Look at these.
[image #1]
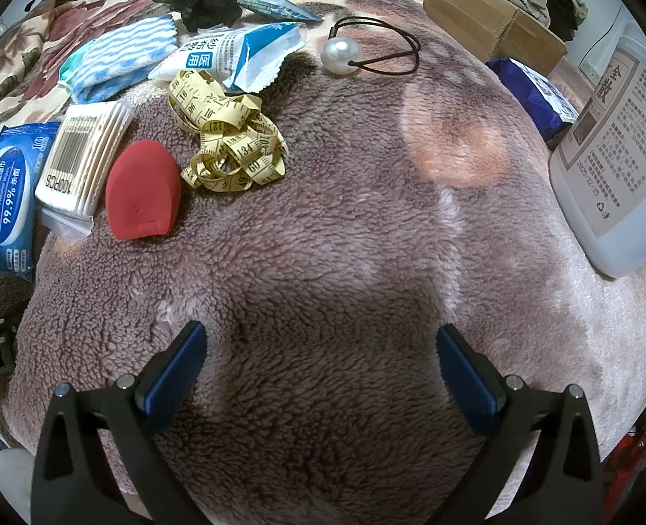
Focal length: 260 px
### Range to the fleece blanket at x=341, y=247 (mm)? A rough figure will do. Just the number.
113

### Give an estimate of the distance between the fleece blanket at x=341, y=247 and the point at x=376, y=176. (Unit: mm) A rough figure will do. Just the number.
40

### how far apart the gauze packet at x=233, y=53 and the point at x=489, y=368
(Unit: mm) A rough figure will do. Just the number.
197

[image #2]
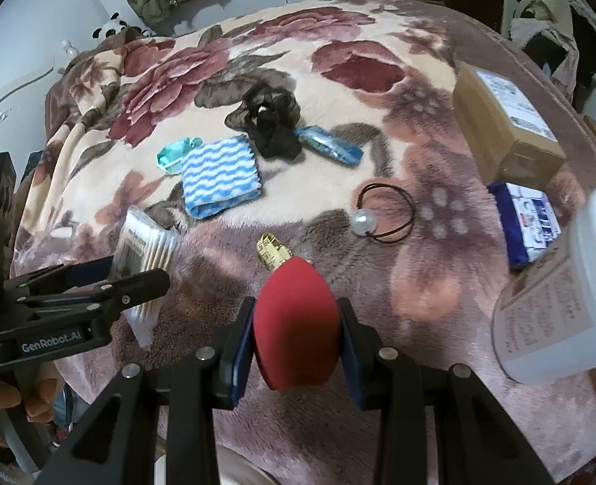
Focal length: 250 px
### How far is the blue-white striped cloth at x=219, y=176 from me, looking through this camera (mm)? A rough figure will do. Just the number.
262

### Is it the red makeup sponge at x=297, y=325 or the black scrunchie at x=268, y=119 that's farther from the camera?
black scrunchie

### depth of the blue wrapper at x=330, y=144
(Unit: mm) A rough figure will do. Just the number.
257

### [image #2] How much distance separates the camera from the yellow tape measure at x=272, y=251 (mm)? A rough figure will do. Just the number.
222

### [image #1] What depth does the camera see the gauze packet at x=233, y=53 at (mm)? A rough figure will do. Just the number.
112

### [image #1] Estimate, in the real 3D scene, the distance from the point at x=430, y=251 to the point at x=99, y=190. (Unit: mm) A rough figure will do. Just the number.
177

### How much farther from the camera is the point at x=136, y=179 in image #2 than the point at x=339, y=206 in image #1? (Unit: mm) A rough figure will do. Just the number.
255

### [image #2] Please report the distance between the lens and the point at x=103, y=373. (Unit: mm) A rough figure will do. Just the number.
210

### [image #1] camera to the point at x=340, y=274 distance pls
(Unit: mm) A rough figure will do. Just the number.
111

